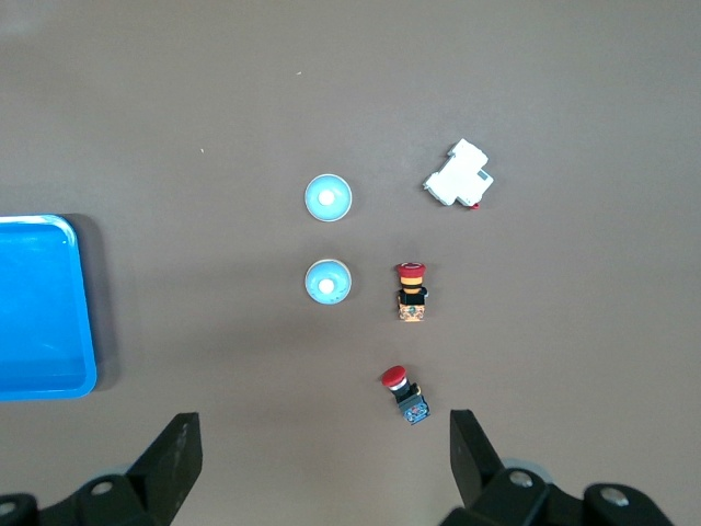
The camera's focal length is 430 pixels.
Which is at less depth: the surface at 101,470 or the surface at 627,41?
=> the surface at 627,41
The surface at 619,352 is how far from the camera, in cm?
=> 60.4 cm
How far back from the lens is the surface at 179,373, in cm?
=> 62.9 cm
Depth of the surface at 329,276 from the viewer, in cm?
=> 56.8 cm
